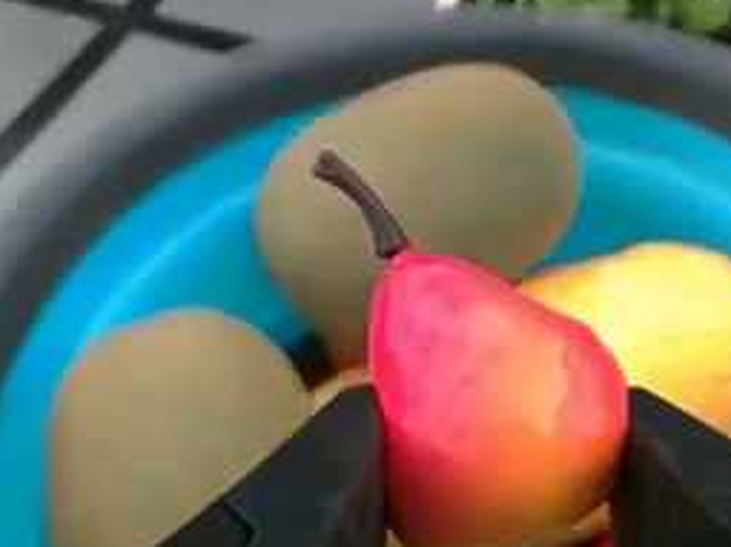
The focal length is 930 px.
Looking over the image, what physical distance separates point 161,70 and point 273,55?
1.75m

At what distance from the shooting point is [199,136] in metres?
0.21

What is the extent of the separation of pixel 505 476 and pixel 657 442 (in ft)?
0.05

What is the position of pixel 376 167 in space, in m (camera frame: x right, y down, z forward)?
(0.002, -0.021, 0.185)

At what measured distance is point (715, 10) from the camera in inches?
17.12

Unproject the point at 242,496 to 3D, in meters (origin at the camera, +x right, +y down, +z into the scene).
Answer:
(-0.010, 0.018, 0.076)

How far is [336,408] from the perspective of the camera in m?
0.10

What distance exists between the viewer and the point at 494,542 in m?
0.09

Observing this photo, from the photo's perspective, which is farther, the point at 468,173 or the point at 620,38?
the point at 620,38

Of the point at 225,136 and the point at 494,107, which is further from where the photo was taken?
the point at 225,136

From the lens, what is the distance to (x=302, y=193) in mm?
190

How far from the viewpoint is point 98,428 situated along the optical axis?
0.535ft

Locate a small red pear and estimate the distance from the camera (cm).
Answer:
[485, 408], 9.1 cm

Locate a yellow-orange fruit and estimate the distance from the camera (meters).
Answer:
(677,339), 0.181 meters

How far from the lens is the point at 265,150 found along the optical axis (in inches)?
8.49

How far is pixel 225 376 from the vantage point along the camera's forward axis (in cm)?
16.9

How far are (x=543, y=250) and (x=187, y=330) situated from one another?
0.252 ft

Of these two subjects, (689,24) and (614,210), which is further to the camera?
(689,24)

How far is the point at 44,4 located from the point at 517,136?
2054 millimetres
